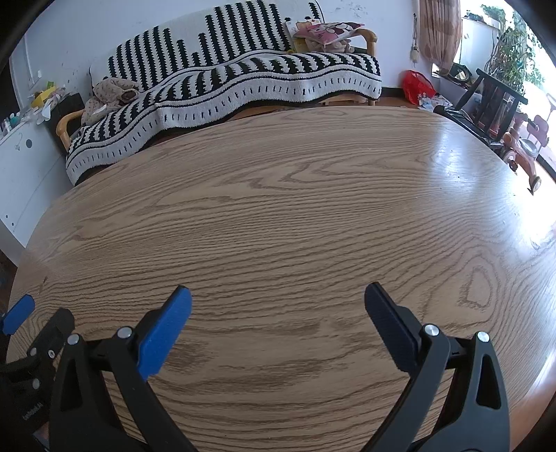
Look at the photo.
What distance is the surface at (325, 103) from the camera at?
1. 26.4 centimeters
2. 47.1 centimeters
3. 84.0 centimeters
3.
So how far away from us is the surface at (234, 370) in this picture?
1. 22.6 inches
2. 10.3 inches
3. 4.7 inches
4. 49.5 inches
3.
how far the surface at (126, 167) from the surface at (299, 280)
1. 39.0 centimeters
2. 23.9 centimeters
1.
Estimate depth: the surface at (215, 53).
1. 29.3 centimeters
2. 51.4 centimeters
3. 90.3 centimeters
3.
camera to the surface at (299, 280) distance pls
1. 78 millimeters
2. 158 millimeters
2.
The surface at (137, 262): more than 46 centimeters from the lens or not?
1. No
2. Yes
1.
